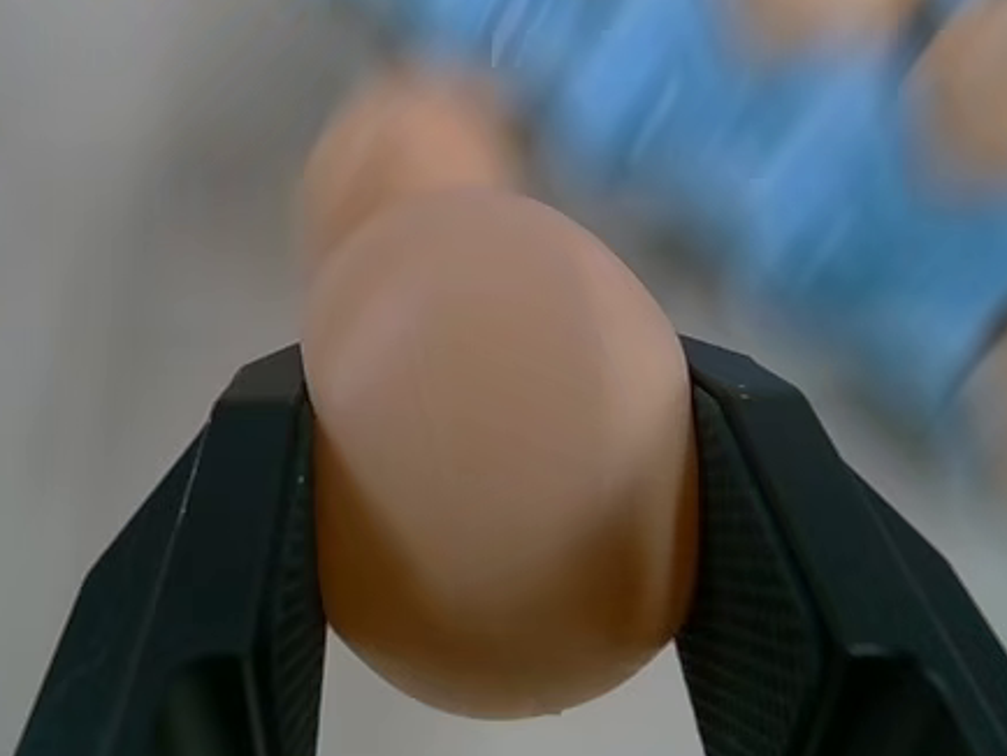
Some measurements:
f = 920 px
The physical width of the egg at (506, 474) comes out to 3.1 cm.
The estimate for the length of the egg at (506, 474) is 4.5 cm.
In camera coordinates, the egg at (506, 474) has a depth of 7.1 cm.
